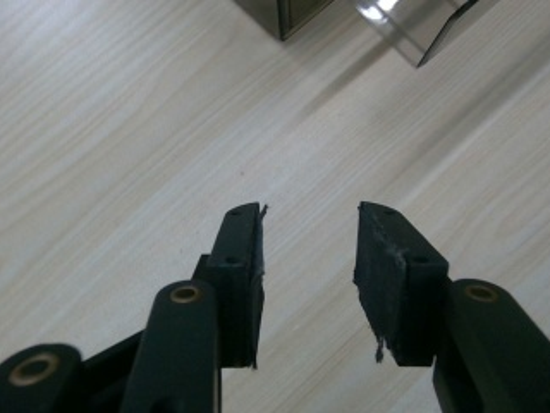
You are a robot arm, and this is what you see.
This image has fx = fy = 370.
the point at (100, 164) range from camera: 22 centimetres
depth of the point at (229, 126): 22 centimetres
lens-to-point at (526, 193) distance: 20 centimetres
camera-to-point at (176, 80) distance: 23 centimetres
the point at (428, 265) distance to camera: 7 centimetres
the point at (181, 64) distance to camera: 23 centimetres
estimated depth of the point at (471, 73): 22 centimetres
